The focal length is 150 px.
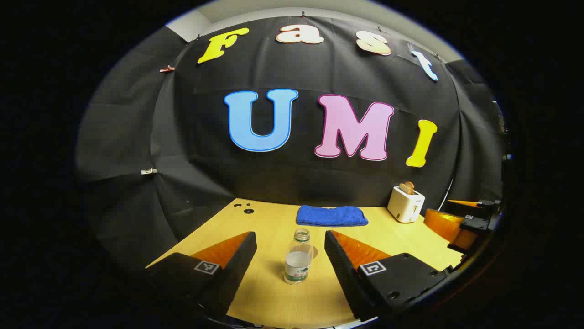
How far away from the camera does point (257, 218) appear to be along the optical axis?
0.611 metres

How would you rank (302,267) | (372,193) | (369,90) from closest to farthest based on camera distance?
(302,267) → (369,90) → (372,193)

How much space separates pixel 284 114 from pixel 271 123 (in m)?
0.069

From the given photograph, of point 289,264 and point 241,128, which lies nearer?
point 289,264

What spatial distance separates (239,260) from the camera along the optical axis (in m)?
0.096

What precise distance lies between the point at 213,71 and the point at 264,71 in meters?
0.287

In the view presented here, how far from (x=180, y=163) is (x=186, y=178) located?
4.06 inches

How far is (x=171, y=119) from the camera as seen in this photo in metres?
0.571

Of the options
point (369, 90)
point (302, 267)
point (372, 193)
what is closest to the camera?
point (302, 267)

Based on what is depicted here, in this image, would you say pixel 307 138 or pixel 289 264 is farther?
pixel 307 138

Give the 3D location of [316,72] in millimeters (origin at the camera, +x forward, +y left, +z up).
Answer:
(488, -102, 455)

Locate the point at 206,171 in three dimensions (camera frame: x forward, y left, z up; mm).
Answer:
(698, 467, -26)

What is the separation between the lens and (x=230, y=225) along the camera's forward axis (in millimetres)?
532

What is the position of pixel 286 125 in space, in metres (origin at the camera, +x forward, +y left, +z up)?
(0.581, 0.022, 0.197)

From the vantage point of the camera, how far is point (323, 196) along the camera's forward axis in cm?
69.8

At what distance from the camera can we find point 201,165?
0.685 m

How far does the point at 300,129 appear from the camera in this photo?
590 millimetres

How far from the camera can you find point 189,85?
1.716ft

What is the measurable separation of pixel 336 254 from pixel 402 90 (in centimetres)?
81.9

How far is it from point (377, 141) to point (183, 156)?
3.286ft

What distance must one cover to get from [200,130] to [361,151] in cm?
79.2

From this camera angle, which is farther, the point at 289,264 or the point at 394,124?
the point at 394,124

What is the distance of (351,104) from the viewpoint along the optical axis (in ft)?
1.735
